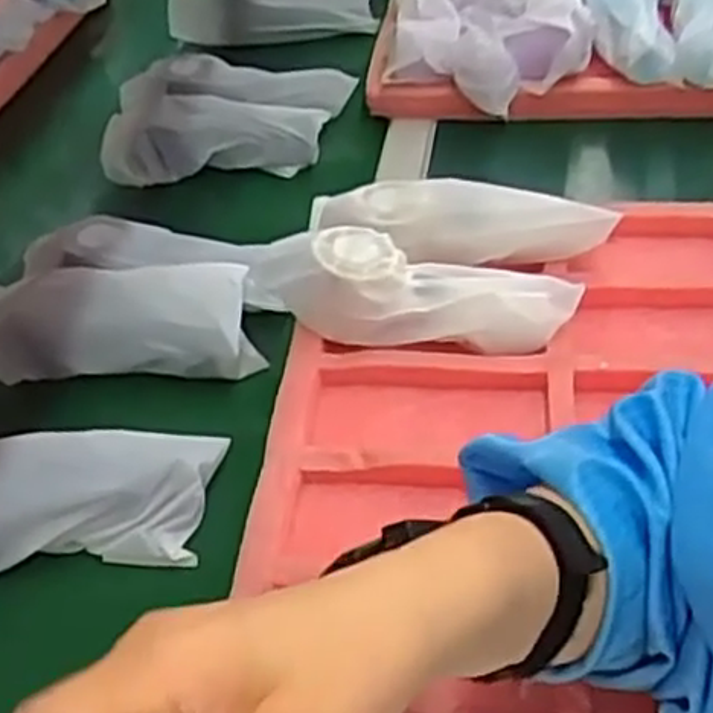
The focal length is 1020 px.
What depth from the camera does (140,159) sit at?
0.881m

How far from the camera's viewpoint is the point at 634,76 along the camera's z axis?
869 millimetres

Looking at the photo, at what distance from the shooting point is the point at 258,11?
108.5 centimetres

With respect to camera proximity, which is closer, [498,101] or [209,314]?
[209,314]

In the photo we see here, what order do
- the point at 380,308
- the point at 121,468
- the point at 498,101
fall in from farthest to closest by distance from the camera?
the point at 498,101, the point at 380,308, the point at 121,468

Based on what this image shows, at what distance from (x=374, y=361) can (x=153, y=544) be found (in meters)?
0.175

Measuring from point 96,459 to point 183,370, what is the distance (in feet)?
0.416

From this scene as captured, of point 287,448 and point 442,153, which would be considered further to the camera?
point 442,153

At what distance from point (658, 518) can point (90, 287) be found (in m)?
0.421

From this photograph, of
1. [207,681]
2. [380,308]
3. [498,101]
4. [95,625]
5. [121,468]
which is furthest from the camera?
[498,101]

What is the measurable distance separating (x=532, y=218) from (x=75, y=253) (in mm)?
316

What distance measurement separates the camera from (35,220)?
105.9 cm

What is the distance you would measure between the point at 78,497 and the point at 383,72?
51.6 centimetres

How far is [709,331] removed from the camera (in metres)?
0.665

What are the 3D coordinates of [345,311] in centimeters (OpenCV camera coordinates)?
(-0.7, -2.8, 63.6)

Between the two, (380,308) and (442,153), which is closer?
(380,308)

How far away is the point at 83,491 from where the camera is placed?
0.560m

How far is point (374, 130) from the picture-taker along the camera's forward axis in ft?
3.117

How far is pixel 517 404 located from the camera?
24.64 inches

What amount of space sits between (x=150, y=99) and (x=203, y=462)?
1.442 ft

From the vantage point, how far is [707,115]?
2.948ft

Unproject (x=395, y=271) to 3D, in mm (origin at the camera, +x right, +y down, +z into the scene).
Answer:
(24, -52, 640)

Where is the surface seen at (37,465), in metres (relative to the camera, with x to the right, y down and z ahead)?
(-0.177, 0.060, 0.564)
